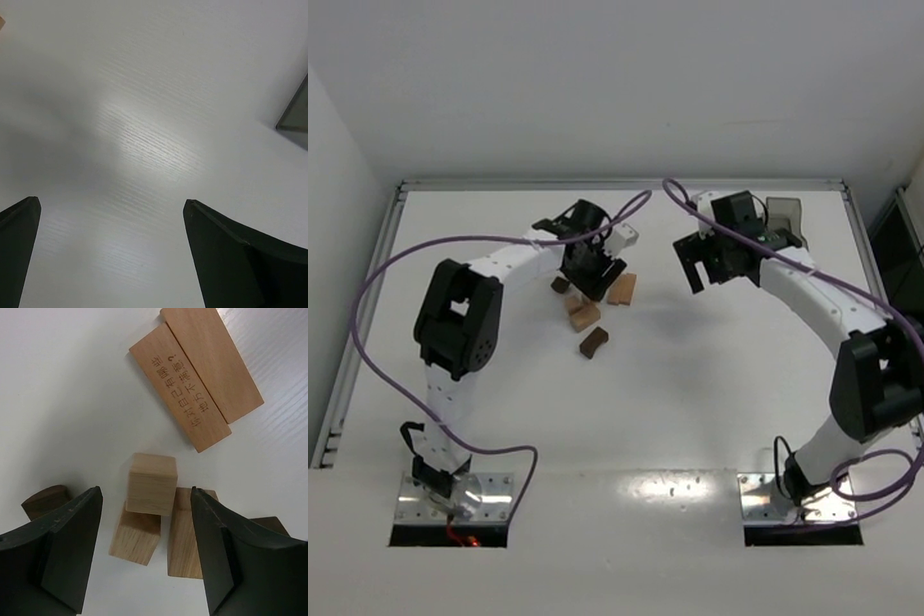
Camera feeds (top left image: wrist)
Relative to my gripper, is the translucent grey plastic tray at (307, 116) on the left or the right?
The answer is right.
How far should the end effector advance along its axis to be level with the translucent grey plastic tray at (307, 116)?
5.0 in from the fingertips.
